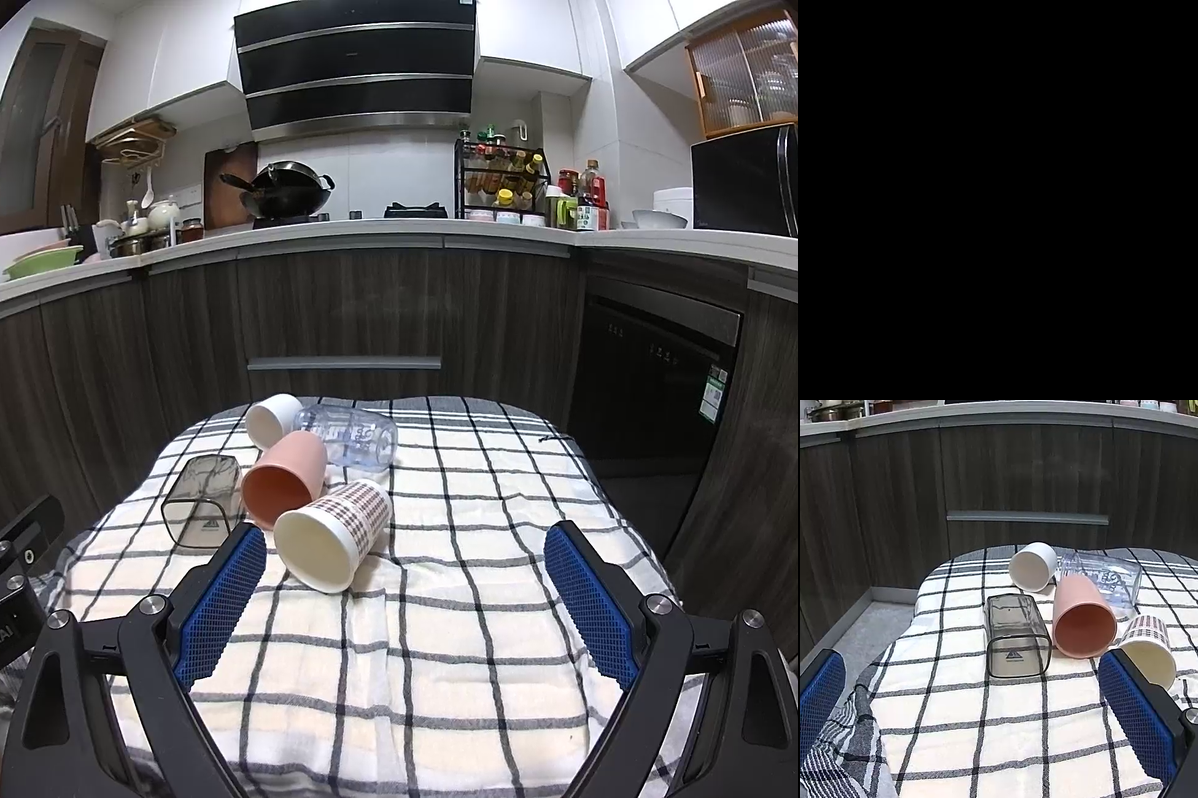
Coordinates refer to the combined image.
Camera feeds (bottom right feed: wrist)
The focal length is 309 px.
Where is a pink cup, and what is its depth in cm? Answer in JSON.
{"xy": [1083, 617], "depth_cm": 35.0}
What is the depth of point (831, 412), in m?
1.422
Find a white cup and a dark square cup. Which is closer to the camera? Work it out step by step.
White cup: pixel (1033, 566), depth ≈ 47.4 cm
Dark square cup: pixel (1016, 638), depth ≈ 38.2 cm
Compare the depths: 38.2 < 47.4
Closer: dark square cup
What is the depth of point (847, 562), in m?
1.185
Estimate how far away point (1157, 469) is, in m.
0.911
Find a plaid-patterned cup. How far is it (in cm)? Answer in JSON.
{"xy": [1148, 650], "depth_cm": 24.7}
